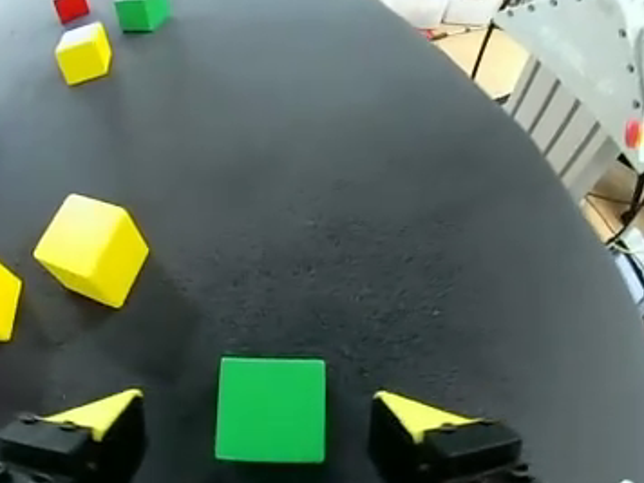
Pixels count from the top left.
The spot at (317, 270) or the spot at (538, 131), which one's closer?
The spot at (317, 270)
Report the depth value at the spot at (9, 436).
0.051 meters
What distance is the spot at (138, 342) from the camera at?
0.129 meters
At what distance from the camera does the spot at (480, 232) appear?
0.169 meters
